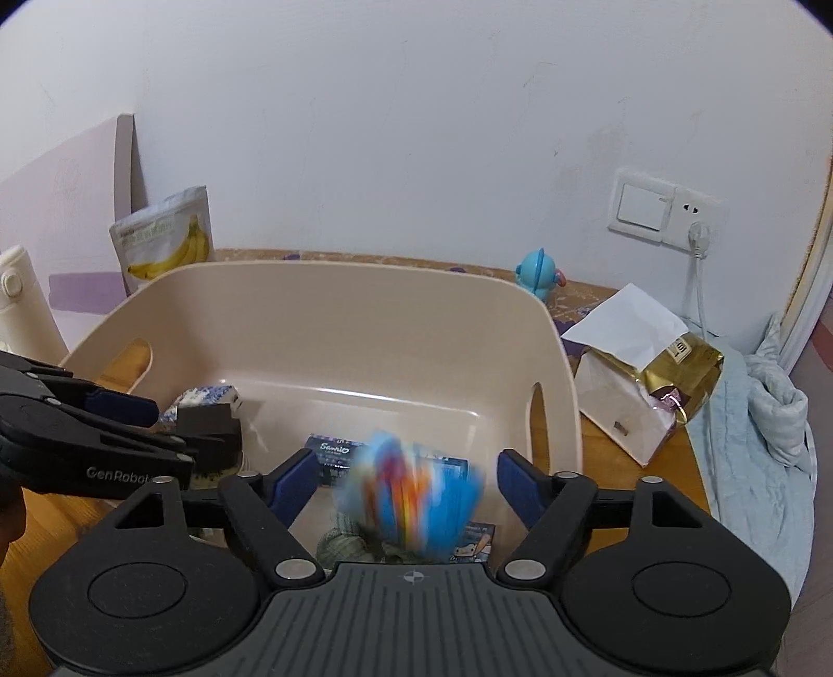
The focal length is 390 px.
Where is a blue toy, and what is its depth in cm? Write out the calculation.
Location: (536, 273)
Edges: (524, 258), (550, 289)
Span in the image = √((550 − 524)² + (289 − 258)²) = 40 px
Actual span ≈ 4.7 cm
Distance from the camera = focal length × actual span ÷ span in the image = 390 × 4.7 ÷ 40 = 45.8 cm
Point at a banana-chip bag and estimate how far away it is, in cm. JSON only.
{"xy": [166, 236], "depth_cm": 35.6}
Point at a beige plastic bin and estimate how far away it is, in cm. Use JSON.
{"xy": [438, 358], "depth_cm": 28.3}
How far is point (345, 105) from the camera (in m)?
0.427
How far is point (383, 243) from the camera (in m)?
0.546
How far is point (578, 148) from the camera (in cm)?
40.7
